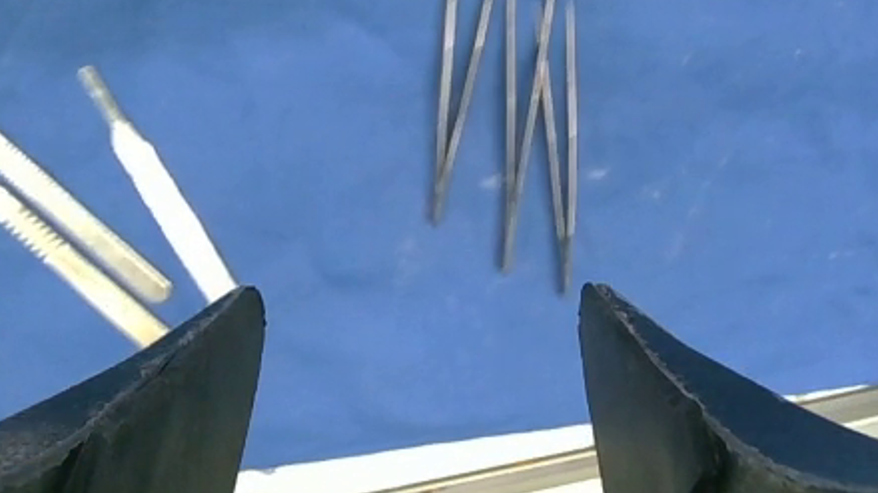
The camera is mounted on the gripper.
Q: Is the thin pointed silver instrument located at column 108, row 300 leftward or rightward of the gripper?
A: left
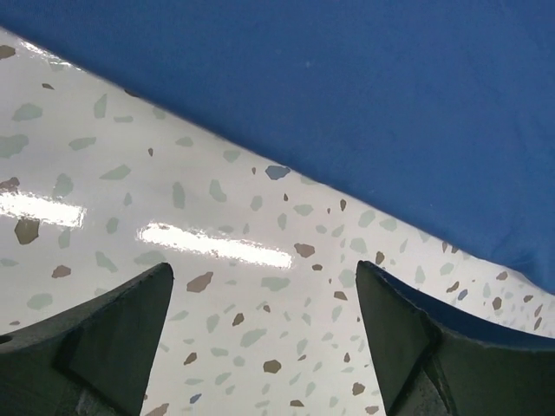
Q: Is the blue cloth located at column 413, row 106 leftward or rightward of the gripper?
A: right
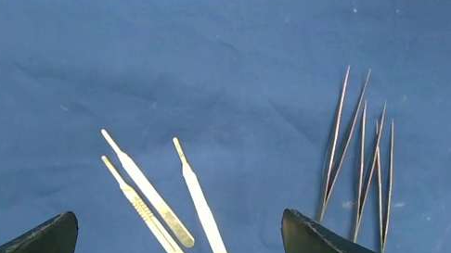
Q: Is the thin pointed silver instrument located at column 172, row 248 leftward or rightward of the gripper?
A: left
